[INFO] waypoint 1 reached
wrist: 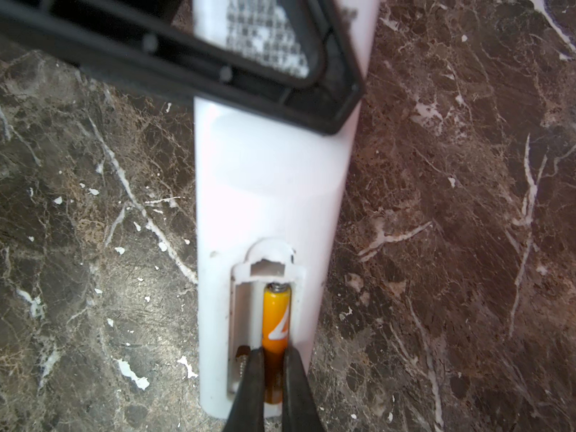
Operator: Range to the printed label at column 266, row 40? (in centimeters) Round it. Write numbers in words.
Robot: Five centimetres.
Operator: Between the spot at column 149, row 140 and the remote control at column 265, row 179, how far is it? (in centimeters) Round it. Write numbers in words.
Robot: Twenty centimetres.
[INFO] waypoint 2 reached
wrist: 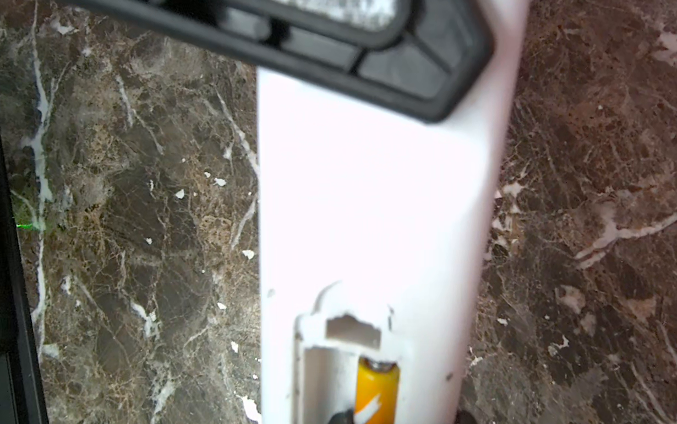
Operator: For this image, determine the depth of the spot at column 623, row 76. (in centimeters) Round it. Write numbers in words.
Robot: Twenty-one centimetres.
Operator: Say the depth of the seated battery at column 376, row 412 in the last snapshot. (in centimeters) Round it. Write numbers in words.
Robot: Eight centimetres.
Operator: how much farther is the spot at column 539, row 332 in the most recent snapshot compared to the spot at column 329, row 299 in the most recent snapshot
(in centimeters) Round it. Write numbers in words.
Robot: Twelve centimetres.
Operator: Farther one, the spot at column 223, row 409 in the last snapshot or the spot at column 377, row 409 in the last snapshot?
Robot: The spot at column 223, row 409 in the last snapshot.
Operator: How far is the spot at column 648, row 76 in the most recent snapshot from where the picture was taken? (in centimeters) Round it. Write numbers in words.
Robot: Twenty centimetres.
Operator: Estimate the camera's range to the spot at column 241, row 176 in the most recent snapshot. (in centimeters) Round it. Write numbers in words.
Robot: Twenty-seven centimetres.
